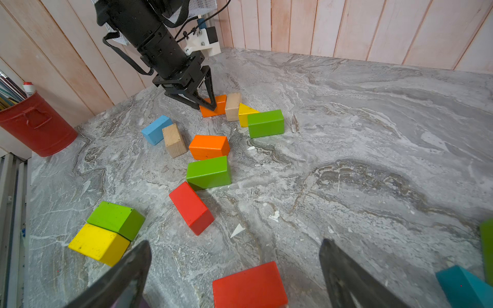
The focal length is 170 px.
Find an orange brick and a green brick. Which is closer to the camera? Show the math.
Orange brick: pixel (208, 146), depth ≈ 27.6 cm
Green brick: pixel (113, 217), depth ≈ 22.2 cm
Depths: 22.2 < 27.6
Answer: green brick
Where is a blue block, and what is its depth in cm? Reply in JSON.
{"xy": [153, 132], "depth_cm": 34.4}
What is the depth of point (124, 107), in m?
0.51
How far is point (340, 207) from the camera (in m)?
0.20
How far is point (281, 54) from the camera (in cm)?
55.4
